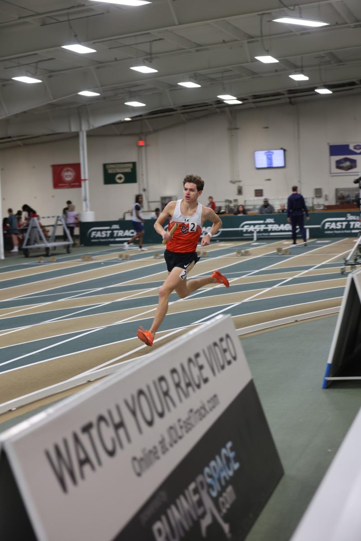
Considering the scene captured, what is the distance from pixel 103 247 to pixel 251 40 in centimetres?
1095

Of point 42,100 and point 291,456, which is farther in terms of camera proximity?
point 42,100

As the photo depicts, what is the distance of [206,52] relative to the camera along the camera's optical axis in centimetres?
2344

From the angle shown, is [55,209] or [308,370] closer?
[308,370]

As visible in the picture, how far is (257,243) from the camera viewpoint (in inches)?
1025

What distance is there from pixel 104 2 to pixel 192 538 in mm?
12768

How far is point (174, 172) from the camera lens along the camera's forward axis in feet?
124

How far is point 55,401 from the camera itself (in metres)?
5.95

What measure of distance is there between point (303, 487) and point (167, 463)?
144 cm

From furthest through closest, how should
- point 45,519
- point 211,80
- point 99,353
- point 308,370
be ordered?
point 211,80 > point 99,353 > point 308,370 > point 45,519

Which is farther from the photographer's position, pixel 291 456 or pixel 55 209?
pixel 55 209

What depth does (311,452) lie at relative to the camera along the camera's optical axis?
4477 mm

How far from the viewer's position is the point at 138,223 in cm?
2359

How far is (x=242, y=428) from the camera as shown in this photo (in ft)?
11.8

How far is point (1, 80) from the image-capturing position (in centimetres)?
2383

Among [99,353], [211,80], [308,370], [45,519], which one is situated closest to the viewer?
[45,519]

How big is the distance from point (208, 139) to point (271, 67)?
1070 centimetres

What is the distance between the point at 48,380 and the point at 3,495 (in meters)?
4.65

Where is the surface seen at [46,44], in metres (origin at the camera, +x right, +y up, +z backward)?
(-3.55, 5.97, -18.02)

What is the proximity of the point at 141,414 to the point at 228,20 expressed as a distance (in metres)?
18.4

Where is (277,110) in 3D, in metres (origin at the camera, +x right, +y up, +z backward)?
(5.08, 8.35, -35.56)

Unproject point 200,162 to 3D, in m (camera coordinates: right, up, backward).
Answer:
(1.10, 5.94, -37.41)

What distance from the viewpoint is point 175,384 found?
3.03 meters
